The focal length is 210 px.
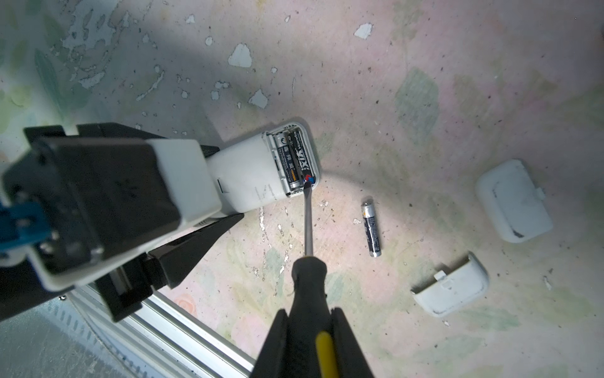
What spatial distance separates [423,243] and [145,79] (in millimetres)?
287

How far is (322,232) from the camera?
193mm

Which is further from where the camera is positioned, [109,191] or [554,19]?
[554,19]

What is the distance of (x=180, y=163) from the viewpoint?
80 mm

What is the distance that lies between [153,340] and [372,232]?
11.36 inches

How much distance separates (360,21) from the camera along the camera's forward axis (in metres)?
0.16

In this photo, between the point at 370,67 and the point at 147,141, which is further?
the point at 370,67

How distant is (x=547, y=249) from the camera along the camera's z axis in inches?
6.33

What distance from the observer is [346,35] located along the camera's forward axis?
0.16 metres

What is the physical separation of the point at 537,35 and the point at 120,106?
34.5 cm

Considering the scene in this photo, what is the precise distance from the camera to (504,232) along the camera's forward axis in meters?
0.16

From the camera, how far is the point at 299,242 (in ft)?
0.65

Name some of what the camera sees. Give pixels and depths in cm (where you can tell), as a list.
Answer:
- black-and-yellow screwdriver handle (308,284)
- black battery (302,164): 17.5 cm
- aluminium rail (147,314)

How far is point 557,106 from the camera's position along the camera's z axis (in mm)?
145

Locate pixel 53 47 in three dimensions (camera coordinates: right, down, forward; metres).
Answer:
(-0.254, -0.141, 0.214)

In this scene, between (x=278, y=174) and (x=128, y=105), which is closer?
(x=278, y=174)

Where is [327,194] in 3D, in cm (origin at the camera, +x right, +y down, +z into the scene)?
(1.8, -0.3, 18.6)

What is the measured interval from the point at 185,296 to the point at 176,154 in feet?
0.71
